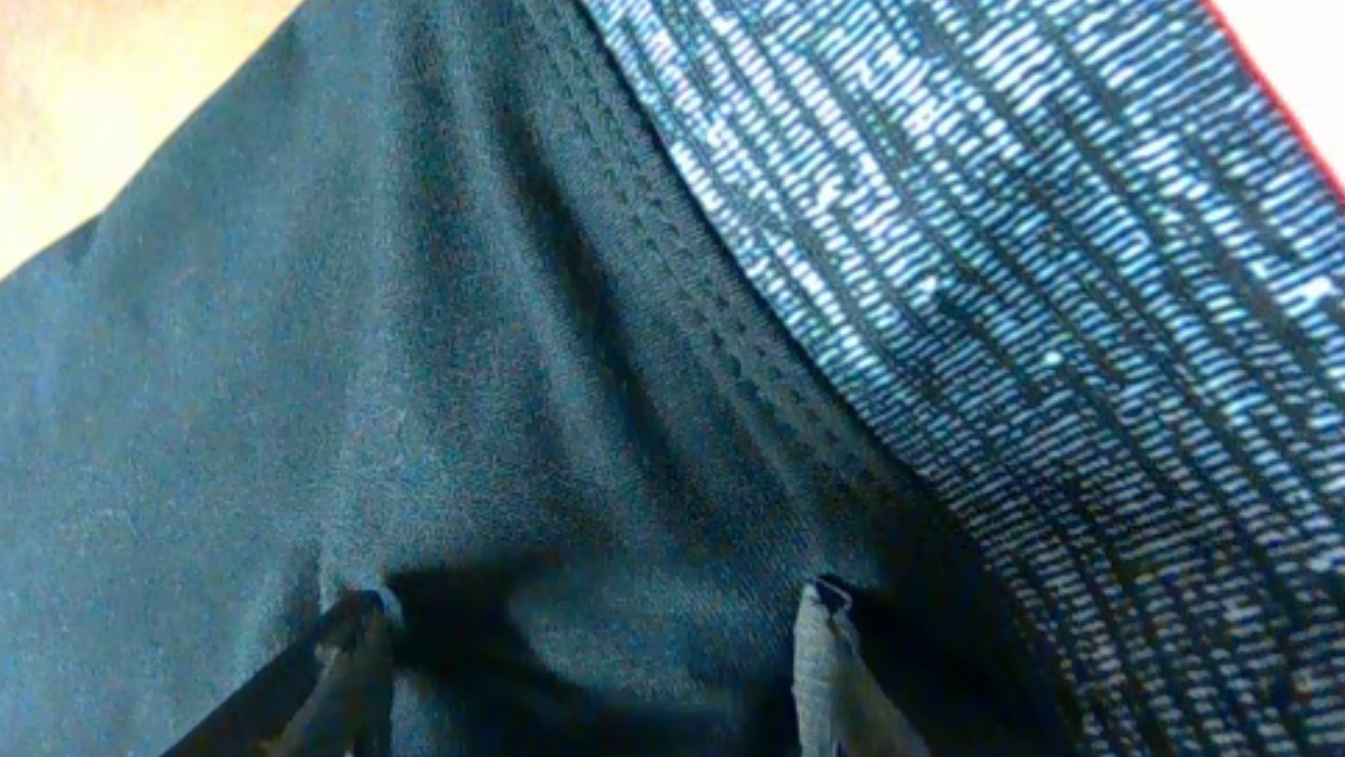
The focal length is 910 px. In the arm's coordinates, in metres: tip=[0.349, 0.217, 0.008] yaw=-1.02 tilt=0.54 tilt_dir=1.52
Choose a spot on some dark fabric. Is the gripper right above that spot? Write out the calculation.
Dark fabric: pixel (541, 310)
Where the gripper would land: (626, 625)
Offset right in the picture ≈ -0.012 m
Offset up in the picture ≈ 0.036 m
Picture right, in the arm's axes = (cos(yaw), sin(yaw)) = (cos(-1.02), sin(-1.02)) = (0.523, -0.852)
Picture up, in the arm's axes = (-sin(yaw), cos(yaw)) = (0.852, 0.523)
Move = offset right × picture right + offset up × picture up = -0.012 × (0.523, -0.852) + 0.036 × (0.852, 0.523) = (0.024, 0.029) m
Goal = tip + move = (0.349, 0.217) + (0.024, 0.029) = (0.373, 0.246) m
Distance to move = √(0.024² + 0.029²) = 0.038 m
Lined up (within 0.02 m)? 0.038 ≥ 0.02, so no
